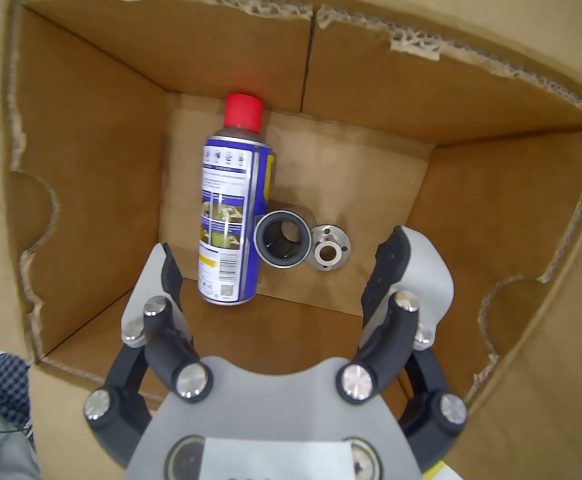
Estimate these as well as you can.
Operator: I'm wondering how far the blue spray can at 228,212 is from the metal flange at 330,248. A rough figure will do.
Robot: Close to 0.12 metres.
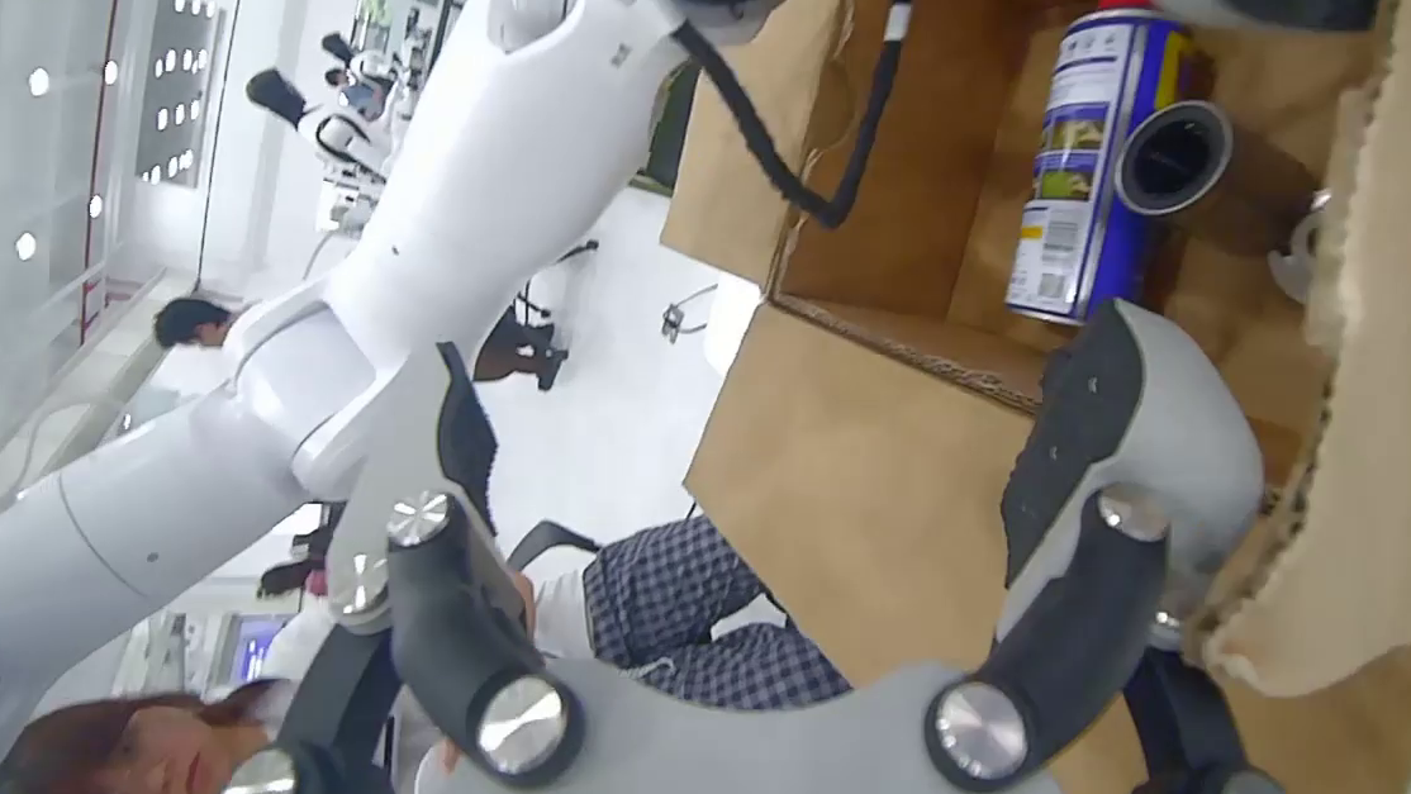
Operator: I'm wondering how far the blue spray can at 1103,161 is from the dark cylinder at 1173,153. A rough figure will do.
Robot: Close to 0.03 metres.
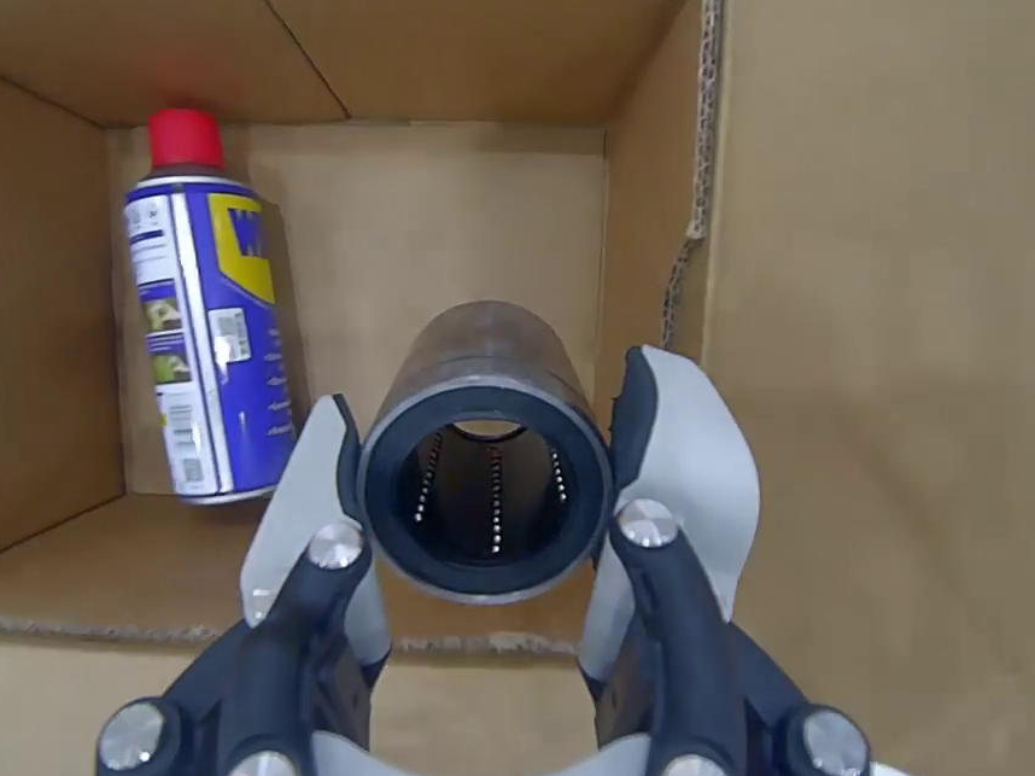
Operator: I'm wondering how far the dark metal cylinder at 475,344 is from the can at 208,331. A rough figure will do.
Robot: Close to 0.20 metres.
